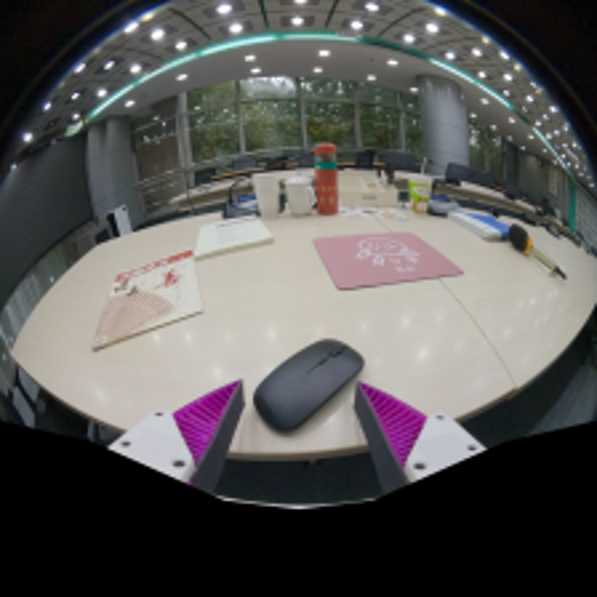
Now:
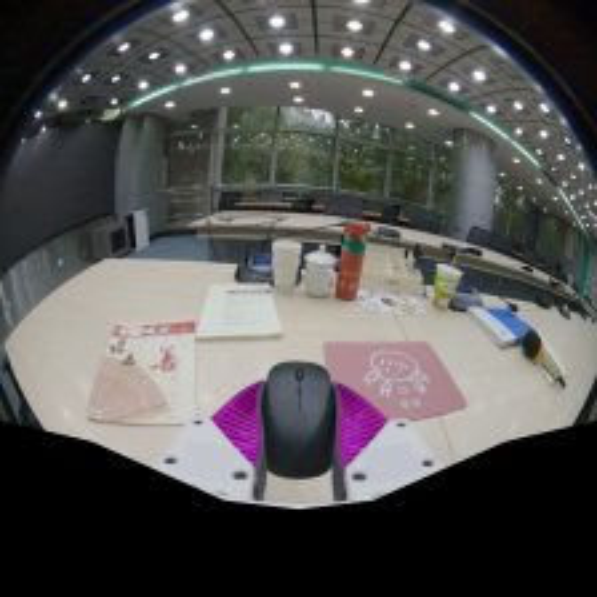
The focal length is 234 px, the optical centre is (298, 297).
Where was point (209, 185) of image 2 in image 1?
[181, 168]
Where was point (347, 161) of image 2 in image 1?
[315, 120]
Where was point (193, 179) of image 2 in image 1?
[164, 167]
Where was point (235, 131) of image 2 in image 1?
[198, 112]
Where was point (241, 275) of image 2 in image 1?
[228, 213]
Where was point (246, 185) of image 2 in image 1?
[218, 159]
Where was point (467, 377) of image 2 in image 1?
[457, 254]
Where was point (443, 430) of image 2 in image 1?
[446, 288]
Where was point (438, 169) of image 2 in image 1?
[407, 116]
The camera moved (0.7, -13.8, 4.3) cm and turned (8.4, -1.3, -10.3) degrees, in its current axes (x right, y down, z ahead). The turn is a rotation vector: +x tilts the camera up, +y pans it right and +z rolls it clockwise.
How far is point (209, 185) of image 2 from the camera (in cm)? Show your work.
Match in image 1: (181, 168)
Lens distortion: too large to triangulate
Depth ≈ 461.4 cm
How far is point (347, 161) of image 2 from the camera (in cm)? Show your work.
Match in image 1: (315, 120)
Lens distortion: too large to triangulate
Depth ≈ 458.0 cm
